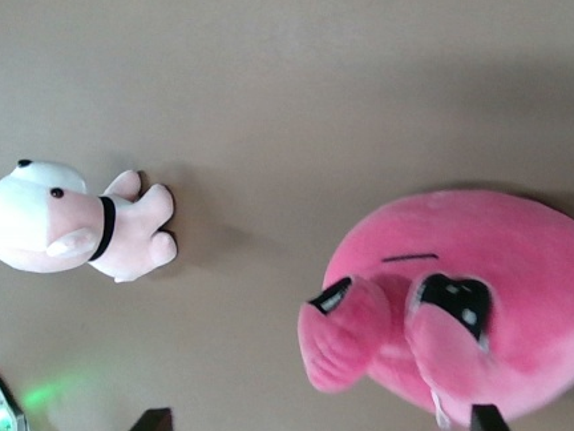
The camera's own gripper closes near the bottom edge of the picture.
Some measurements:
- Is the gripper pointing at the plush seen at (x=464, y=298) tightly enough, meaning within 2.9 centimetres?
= no
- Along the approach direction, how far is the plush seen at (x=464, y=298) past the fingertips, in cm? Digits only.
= 8.6
